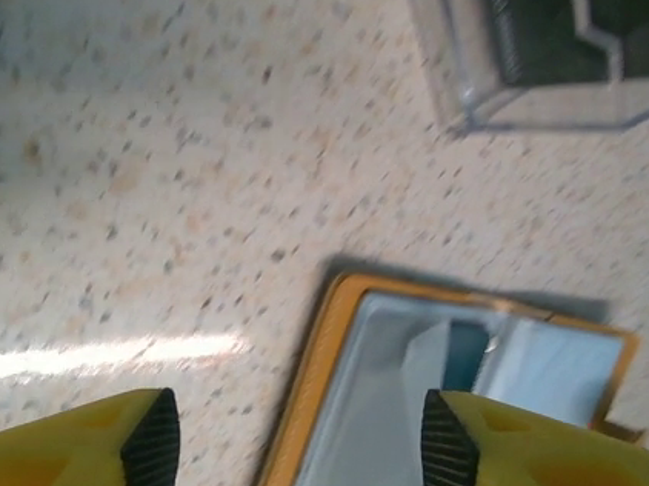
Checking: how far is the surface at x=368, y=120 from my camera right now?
165 millimetres from the camera.
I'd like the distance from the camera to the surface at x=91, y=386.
About 145 millimetres.
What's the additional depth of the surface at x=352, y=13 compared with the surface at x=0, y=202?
Looks like 31 millimetres.
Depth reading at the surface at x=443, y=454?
It's about 86 millimetres away.
